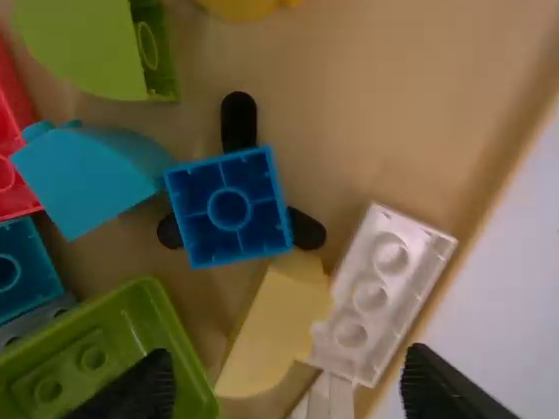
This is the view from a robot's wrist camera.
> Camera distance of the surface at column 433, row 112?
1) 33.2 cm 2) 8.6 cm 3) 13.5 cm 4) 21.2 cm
3
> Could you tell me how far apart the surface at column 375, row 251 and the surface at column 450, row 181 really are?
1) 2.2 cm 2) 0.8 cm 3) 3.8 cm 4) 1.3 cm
3
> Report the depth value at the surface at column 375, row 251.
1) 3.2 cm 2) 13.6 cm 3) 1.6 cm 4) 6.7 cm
2
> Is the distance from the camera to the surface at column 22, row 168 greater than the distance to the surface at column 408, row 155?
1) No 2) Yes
1
